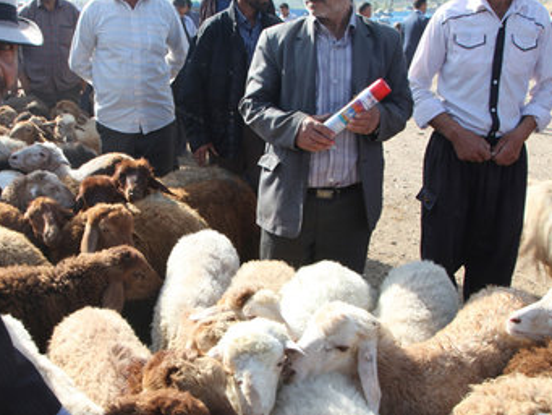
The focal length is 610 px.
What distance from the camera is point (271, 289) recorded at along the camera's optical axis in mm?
4046

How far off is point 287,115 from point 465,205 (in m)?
1.45

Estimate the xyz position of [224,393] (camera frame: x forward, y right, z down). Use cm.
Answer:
(250, -22, 77)

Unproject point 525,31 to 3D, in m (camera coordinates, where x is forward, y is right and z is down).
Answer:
(4.24, 1.61, -1.14)

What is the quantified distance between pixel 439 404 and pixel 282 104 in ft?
6.91

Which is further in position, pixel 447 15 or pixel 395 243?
pixel 395 243

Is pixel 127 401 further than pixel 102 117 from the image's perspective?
No

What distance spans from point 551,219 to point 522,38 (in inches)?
96.8

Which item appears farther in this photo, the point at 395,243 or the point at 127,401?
the point at 395,243

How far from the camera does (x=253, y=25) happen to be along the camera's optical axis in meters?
5.79

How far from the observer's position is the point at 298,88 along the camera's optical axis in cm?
406

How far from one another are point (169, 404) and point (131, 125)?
4441 mm

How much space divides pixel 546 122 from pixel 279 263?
6.54 ft

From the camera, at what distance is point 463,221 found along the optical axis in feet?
14.5

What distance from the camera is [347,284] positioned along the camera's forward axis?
403cm

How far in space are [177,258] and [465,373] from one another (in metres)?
2.32

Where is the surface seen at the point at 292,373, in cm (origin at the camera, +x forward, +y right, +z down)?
(308, 8, 84)

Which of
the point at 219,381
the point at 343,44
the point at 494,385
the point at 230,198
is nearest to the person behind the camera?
the point at 219,381

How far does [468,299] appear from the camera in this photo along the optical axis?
437cm

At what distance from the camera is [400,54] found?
13.5ft

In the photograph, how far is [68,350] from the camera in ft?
10.7

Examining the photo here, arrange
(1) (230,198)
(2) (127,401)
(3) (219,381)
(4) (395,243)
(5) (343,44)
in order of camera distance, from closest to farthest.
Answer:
(2) (127,401) → (3) (219,381) → (5) (343,44) → (1) (230,198) → (4) (395,243)

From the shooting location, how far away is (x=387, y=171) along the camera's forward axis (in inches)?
418
